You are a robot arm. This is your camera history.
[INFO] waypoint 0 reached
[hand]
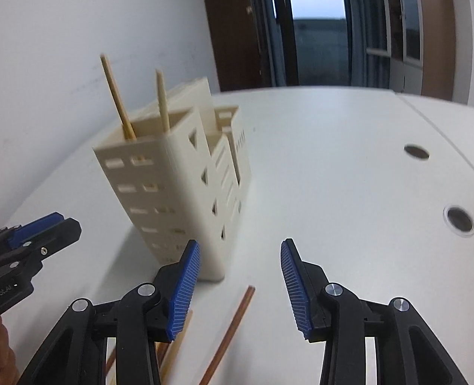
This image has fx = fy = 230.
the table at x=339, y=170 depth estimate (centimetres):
35.0
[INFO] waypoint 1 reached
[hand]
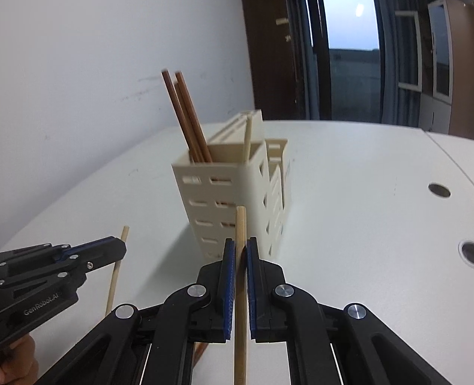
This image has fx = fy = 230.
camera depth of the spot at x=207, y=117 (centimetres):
141.4
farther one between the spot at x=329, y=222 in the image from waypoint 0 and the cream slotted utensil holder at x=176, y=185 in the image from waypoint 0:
spot at x=329, y=222 in the image from waypoint 0
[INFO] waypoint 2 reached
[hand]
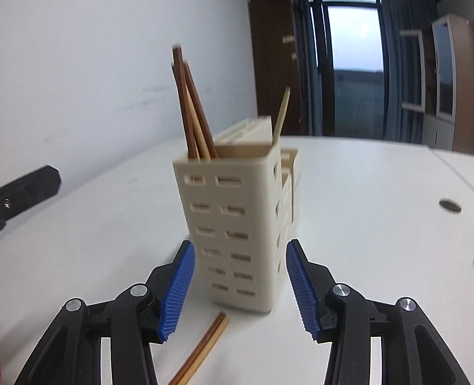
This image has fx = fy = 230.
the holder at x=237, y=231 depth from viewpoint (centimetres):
15.9
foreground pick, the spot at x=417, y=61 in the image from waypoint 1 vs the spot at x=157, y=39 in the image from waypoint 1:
spot at x=157, y=39 in the image from waypoint 1
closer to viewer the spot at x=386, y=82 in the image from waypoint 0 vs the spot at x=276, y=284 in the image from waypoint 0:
spot at x=276, y=284 in the image from waypoint 0
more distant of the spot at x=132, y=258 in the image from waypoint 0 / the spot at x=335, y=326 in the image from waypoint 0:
spot at x=132, y=258 in the image from waypoint 0
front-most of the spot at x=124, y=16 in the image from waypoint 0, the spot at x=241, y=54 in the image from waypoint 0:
spot at x=124, y=16 in the image from waypoint 0
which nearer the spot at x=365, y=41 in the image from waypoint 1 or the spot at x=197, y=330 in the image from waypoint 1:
spot at x=197, y=330 in the image from waypoint 1
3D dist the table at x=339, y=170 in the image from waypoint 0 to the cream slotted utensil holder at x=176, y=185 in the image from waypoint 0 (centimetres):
28.2
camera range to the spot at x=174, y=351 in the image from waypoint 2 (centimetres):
16.6
